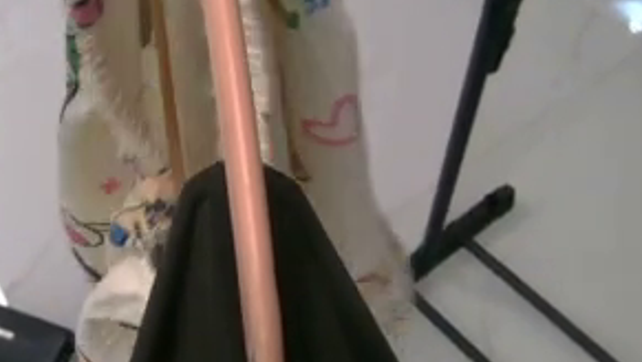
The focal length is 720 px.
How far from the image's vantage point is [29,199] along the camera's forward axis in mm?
1301

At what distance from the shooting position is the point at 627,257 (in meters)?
1.281

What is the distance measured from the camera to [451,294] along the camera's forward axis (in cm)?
123.3

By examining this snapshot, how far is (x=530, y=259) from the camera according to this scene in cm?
127.6

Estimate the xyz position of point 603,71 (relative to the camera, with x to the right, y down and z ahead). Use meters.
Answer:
(0.532, -0.210, 1.512)

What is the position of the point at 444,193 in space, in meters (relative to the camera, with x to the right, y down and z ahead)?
(0.171, 0.018, 1.083)

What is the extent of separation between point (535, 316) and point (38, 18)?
1203mm

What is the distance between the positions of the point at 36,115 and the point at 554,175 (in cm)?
100.5

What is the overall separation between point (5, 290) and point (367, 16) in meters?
0.944

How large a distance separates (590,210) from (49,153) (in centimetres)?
100.2

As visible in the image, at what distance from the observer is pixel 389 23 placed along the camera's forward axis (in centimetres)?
158.8

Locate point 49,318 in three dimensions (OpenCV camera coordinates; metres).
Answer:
(-0.468, 0.239, 1.170)

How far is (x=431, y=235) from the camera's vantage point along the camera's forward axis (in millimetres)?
1178

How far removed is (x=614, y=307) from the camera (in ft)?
4.030

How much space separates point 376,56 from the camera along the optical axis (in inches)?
60.46

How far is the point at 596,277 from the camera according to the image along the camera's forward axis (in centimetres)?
126.1
